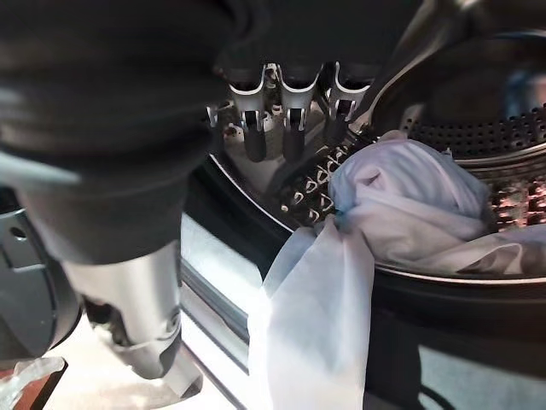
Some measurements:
Relative to the camera, the spot at x=505, y=153 sits at a depth of 41.8 centimeters.
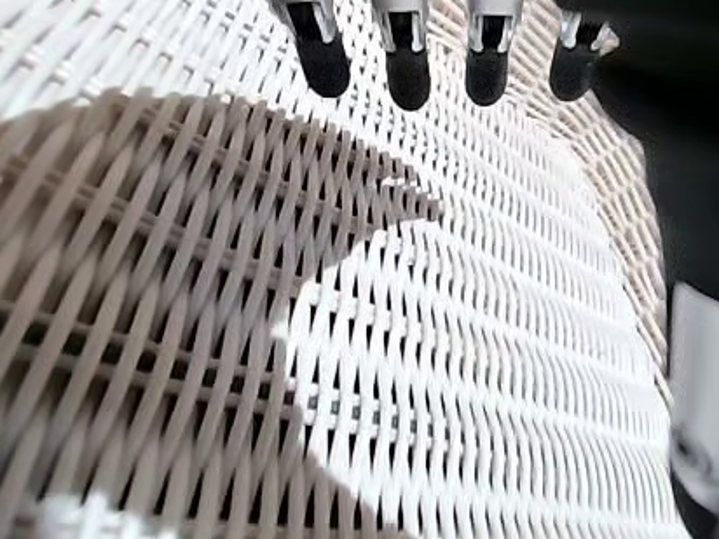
Relative to the camera, the spot at x=473, y=107 sits at a depth of 24.3 centimeters.
